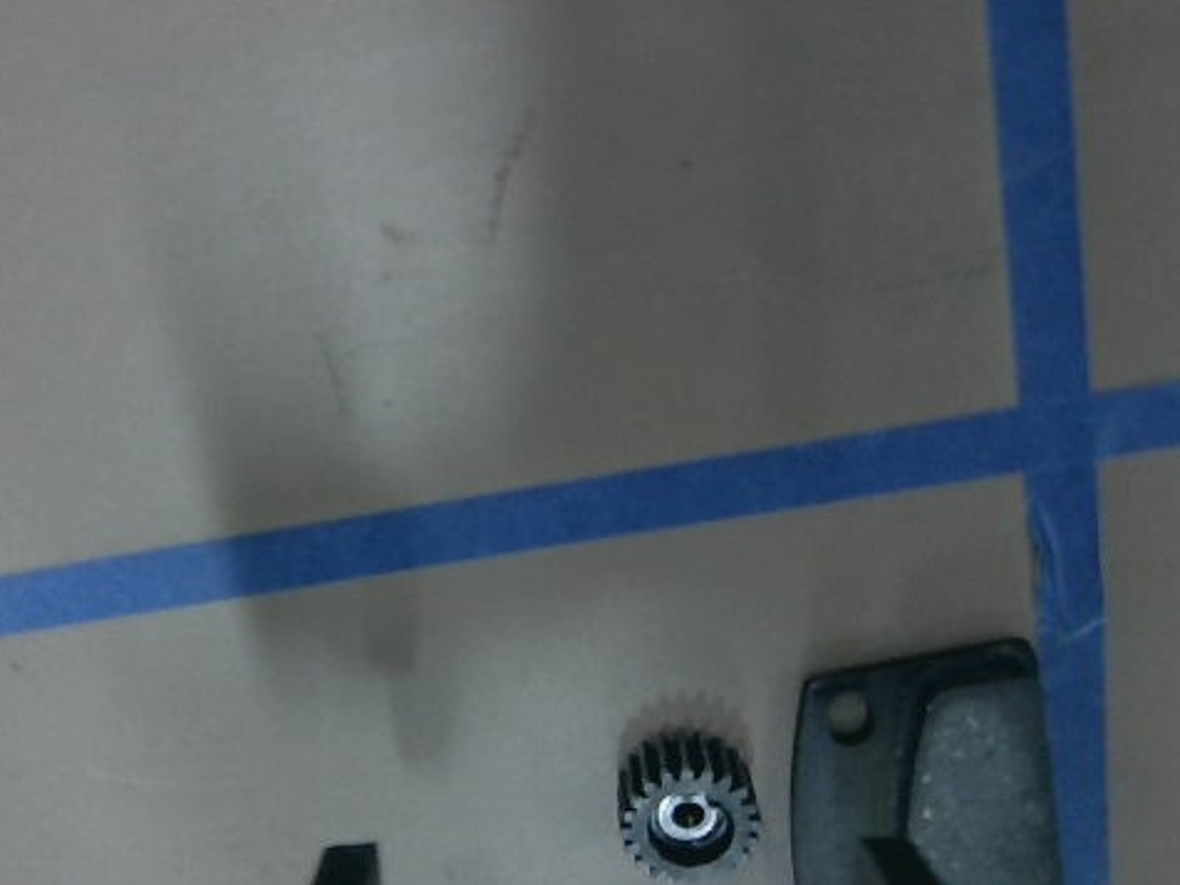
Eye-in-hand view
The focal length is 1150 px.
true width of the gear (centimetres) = 2.1
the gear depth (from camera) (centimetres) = 17.7
